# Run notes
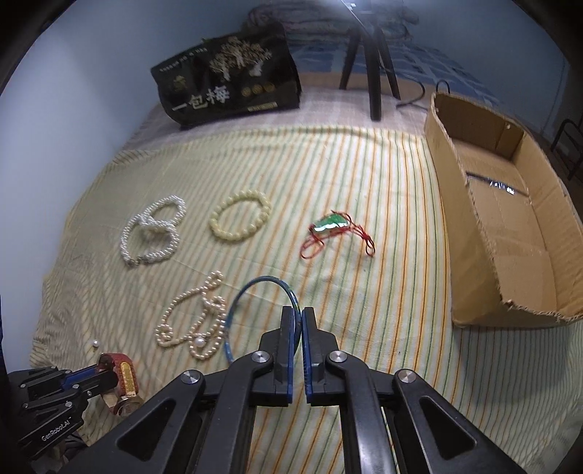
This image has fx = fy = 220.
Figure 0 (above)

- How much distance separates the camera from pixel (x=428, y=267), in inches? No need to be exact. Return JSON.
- {"result_in": 6}
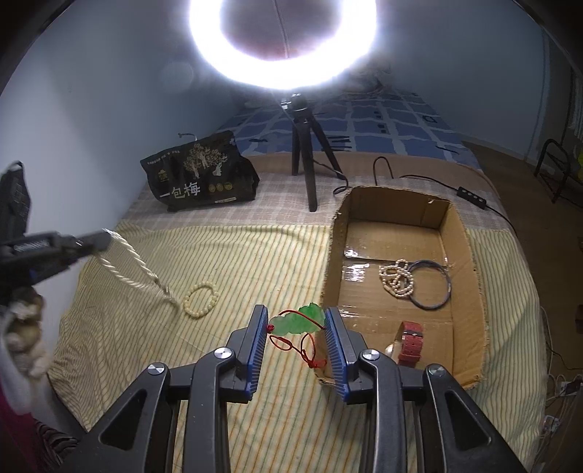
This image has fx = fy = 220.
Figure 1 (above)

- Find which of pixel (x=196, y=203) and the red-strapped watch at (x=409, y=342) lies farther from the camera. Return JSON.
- {"result": "pixel (x=196, y=203)"}
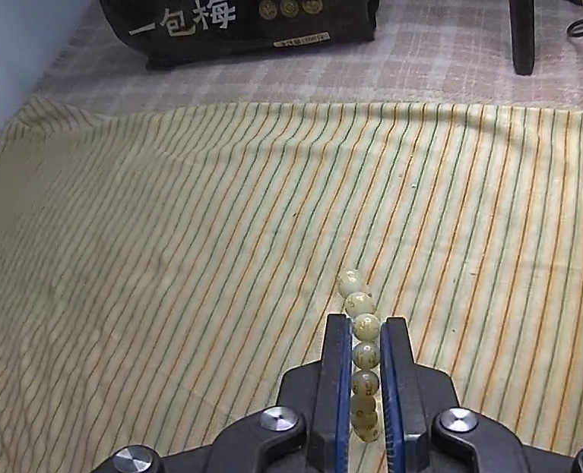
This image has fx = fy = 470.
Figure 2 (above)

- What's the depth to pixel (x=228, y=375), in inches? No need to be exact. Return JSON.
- {"result_in": 10}
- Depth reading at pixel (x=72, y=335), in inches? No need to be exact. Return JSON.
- {"result_in": 12}
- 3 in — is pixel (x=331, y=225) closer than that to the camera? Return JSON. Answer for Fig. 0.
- {"result": false}
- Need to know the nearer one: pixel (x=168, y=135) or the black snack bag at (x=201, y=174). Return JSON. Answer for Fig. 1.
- {"result": "black snack bag at (x=201, y=174)"}
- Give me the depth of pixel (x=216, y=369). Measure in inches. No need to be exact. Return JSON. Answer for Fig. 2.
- {"result_in": 10}
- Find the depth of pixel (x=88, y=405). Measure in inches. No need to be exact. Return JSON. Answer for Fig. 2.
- {"result_in": 10}
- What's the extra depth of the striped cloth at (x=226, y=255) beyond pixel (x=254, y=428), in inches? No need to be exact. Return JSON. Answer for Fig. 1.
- {"result_in": 6}
